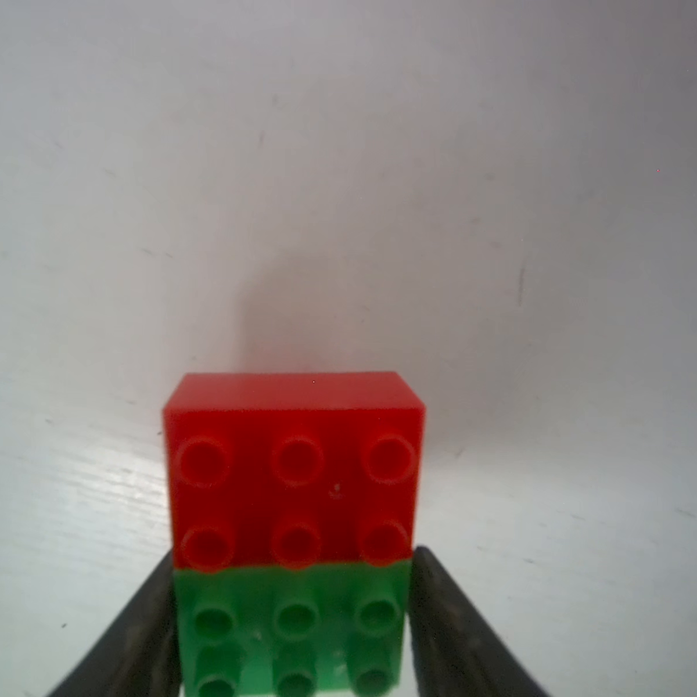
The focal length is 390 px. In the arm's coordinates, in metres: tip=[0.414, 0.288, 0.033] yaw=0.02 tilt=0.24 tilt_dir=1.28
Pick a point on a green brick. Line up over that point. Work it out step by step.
Green brick: pixel (291, 628)
Going straight down, the gripper lands at: (296, 568)
Offset right in the picture ≈ -0.003 m
Offset up in the picture ≈ 0.007 m (measured parallel to the ground, though from here the point appears below the landing spot)
Picture right, in the arm's axes = (cos(yaw), sin(yaw)) = (cos(0.02), sin(0.02)) = (1.000, 0.020)
Picture up, in the arm's axes = (-sin(yaw), cos(yaw)) = (-0.020, 1.000)
Move = offset right × picture right + offset up × picture up = -0.003 × (1.000, 0.020) + 0.007 × (-0.020, 1.000) = (-0.003, 0.007) m
Goal = tip + move = (0.414, 0.288) + (-0.003, 0.007) = (0.411, 0.295) m
Distance to move = √((-0.003)² + 0.007²) = 0.008 m
Lined up before the move (within 0.02 m)? 0.008 < 0.02, so yes
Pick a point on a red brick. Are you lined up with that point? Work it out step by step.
Red brick: pixel (295, 482)
Going straight down, the gripper lands at: (296, 568)
Offset right in the picture ≈ -0.002 m
Offset up in the picture ≈ 0.035 m
Picture right, in the arm's axes = (cos(yaw), sin(yaw)) = (cos(0.02), sin(0.02)) = (1.000, 0.020)
Picture up, in the arm's axes = (-sin(yaw), cos(yaw)) = (-0.020, 1.000)
Move = offset right × picture right + offset up × picture up = -0.002 × (1.000, 0.020) + 0.035 × (-0.020, 1.000) = (-0.003, 0.035) m
Goal = tip + move = (0.414, 0.288) + (-0.003, 0.035) = (0.411, 0.323) m
Distance to move = √((-0.003)² + 0.035²) = 0.035 m
Lined up (within 0.02 m)? 0.035 ≥ 0.02, so no
